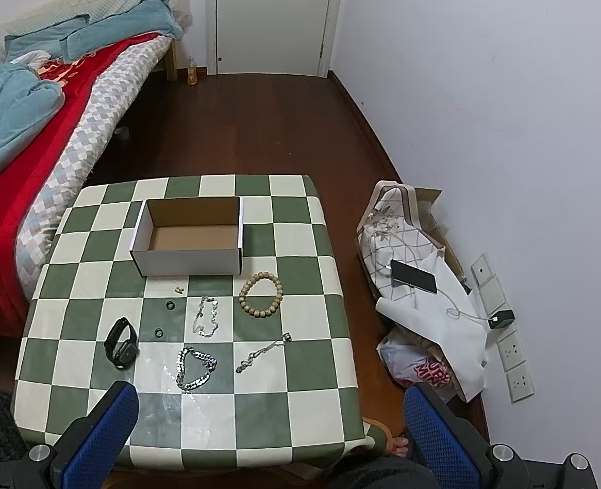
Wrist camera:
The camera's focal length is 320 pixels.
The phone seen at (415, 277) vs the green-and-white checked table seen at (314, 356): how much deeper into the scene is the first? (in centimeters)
Around 43.7 cm
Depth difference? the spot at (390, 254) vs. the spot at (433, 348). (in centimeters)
Around 19.4 cm
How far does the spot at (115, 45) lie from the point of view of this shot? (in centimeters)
Around 134.2 cm
